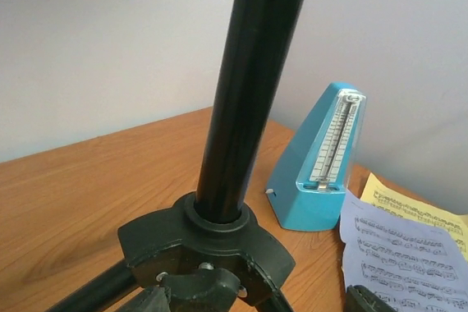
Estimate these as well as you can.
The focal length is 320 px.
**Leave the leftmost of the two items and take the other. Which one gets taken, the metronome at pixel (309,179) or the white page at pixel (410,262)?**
the white page

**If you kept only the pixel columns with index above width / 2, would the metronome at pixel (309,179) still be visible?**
yes

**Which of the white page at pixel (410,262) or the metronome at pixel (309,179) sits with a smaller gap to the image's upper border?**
the metronome

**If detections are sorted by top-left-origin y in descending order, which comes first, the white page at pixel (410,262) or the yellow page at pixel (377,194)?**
the white page

